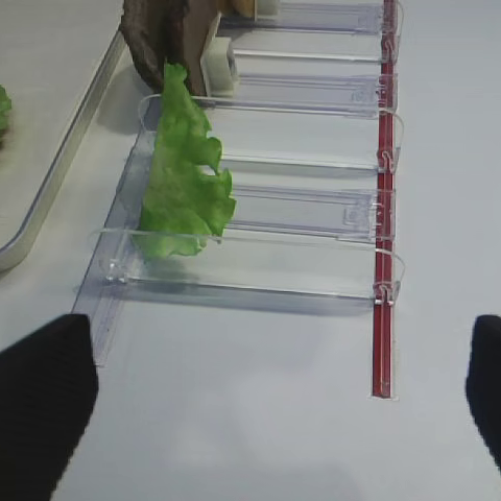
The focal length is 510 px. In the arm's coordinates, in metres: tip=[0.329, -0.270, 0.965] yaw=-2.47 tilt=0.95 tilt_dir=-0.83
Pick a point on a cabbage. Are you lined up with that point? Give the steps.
Cabbage: at (184, 177)
Going straight down, the gripper lands at: (309, 457)
Error right in the image ≈ -0.065 m
Error up in the image ≈ 0.133 m
Image right, in the arm's axes = (cos(yaw), sin(yaw)) = (cos(-2.47), sin(-2.47)) = (-0.783, -0.622)
Image up, in the arm's axes = (-sin(yaw), cos(yaw)) = (0.622, -0.783)
Move = error right × image right + error up × image up = -0.065 × (-0.783, -0.622) + 0.133 × (0.622, -0.783) = (0.134, -0.064) m
New position = tip + move = (0.329, -0.270) + (0.134, -0.064) = (0.463, -0.334) m
Length of the move = √(0.134² + (-0.064)²) = 0.148 m
Lined up (within 0.02 m)? 0.148 ≥ 0.02, so no
